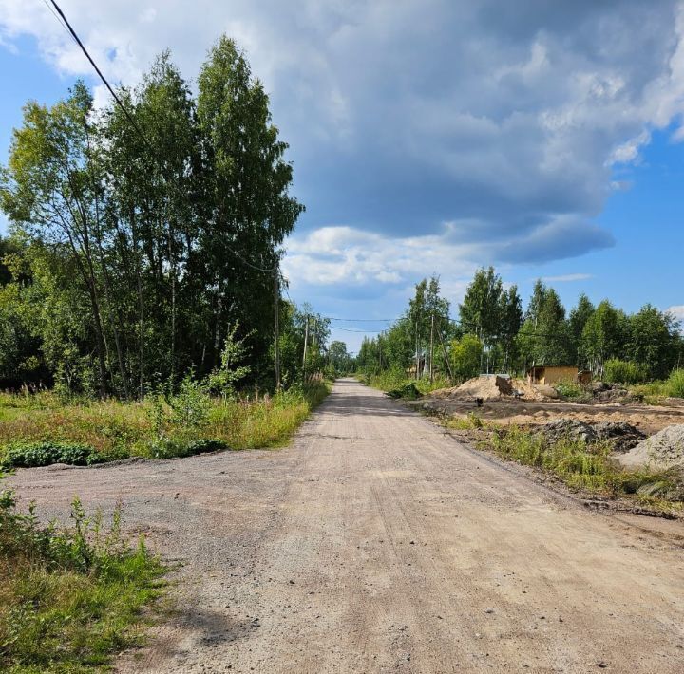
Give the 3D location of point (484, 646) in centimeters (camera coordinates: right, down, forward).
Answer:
(92, 201, 311)

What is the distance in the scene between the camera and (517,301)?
5203 cm

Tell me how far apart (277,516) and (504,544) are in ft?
8.79

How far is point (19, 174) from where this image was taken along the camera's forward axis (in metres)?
21.1

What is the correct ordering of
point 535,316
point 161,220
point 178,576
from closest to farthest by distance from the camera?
point 178,576
point 161,220
point 535,316

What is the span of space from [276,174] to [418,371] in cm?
2913

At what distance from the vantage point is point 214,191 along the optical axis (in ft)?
78.4

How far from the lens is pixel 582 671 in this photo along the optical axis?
286cm

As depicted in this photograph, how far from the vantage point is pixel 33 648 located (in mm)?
2828

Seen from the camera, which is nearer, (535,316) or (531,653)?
(531,653)

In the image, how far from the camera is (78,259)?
22.9 m

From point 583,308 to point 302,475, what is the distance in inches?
2453

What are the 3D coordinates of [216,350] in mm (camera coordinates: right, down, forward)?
(-6475, 709, 24703)

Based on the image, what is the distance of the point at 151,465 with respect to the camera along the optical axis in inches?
361

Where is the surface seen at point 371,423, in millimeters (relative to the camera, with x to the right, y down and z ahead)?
(1042, 3026, 16719)

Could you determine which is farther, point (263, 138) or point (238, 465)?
point (263, 138)

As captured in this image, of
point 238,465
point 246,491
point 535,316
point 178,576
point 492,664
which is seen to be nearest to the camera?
point 492,664

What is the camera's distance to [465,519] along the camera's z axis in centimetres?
588

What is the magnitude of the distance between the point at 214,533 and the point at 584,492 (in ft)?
18.7

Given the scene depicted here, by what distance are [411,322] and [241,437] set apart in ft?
144

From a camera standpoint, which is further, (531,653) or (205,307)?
(205,307)

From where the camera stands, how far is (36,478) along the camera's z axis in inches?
315

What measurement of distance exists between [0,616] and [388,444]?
372 inches
